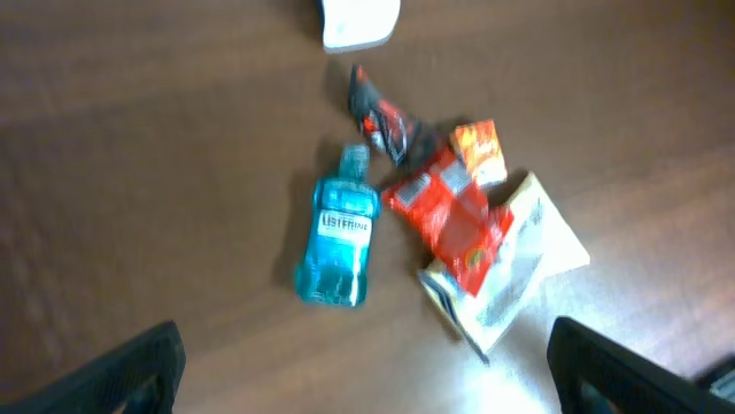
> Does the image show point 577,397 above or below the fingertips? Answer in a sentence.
In the image, point 577,397 is below the fingertips.
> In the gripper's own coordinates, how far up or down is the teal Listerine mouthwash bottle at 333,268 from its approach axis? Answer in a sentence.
The up/down offset of the teal Listerine mouthwash bottle at 333,268 from the tool axis, in the gripper's frame, is 16 centimetres down.
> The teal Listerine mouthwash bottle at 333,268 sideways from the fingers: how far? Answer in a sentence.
The lateral shift required before the jaws line up with the teal Listerine mouthwash bottle at 333,268 is 4 centimetres to the left.
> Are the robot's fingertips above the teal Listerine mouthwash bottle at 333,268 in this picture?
No.
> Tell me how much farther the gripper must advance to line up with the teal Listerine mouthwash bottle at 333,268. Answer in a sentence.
Depth-wise, along the approach, the teal Listerine mouthwash bottle at 333,268 lies in front of the fingers by 26 centimetres.
